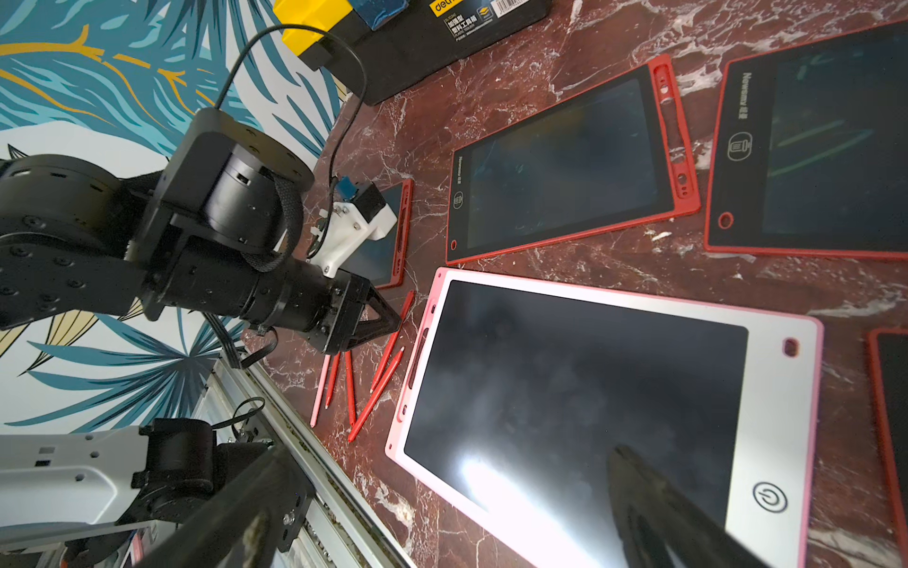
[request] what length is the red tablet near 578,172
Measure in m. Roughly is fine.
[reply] 0.22 meters.
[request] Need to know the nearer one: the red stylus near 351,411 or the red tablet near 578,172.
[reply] The red tablet.
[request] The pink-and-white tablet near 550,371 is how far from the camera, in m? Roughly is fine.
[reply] 0.25 meters.
